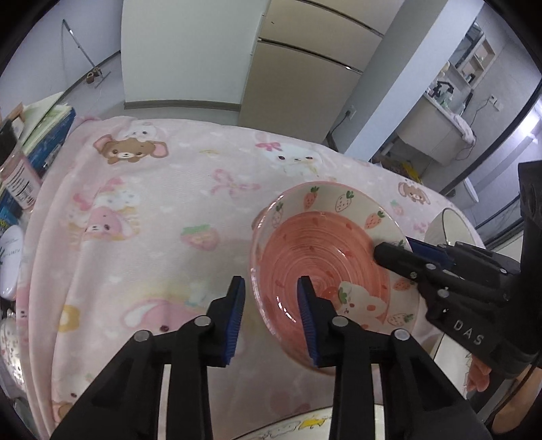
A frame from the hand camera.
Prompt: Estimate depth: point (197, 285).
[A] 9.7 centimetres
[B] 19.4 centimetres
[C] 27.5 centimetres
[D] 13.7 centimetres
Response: D

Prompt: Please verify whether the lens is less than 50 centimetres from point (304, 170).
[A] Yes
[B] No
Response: A

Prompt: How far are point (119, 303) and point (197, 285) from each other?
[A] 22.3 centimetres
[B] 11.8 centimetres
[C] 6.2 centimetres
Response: C

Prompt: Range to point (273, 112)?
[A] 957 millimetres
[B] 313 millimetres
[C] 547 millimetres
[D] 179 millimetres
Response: A

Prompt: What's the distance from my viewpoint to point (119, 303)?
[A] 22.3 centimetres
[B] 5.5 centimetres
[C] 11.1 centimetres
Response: C

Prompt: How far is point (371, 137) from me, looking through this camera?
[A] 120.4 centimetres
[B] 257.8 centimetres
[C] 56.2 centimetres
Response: A

